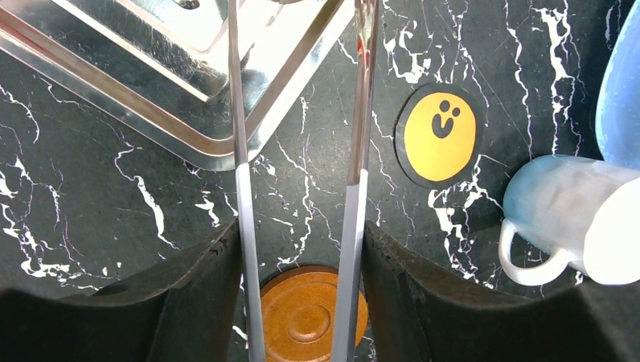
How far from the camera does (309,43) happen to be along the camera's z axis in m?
0.245

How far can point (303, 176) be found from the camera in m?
0.278

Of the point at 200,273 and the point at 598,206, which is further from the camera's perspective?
the point at 598,206

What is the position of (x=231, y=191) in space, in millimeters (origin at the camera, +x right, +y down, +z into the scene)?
(-68, 8, 267)

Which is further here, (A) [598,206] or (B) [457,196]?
(B) [457,196]

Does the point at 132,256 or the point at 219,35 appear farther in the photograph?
the point at 132,256

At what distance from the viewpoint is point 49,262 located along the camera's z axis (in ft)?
0.816

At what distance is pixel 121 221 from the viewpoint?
25.3 centimetres

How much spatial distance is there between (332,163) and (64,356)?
0.245 metres

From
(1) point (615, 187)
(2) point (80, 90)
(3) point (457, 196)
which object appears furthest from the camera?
(3) point (457, 196)

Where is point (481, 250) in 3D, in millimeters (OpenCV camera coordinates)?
(157, 68, 344)

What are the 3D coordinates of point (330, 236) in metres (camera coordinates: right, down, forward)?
(0.008, 0.048, 0.299)

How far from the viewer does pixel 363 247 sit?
0.132 meters

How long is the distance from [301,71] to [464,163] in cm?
16.4

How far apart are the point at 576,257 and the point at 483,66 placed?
0.162 m

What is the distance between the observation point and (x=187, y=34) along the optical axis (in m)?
0.229

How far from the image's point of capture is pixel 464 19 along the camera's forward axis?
273mm

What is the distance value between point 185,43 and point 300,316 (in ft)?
0.777

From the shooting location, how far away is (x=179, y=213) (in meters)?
0.262

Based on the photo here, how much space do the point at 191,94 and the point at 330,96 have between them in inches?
3.96

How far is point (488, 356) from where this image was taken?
0.052 metres

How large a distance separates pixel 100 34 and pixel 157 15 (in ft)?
0.124

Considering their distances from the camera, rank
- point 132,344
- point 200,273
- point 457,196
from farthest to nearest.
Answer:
point 457,196, point 200,273, point 132,344
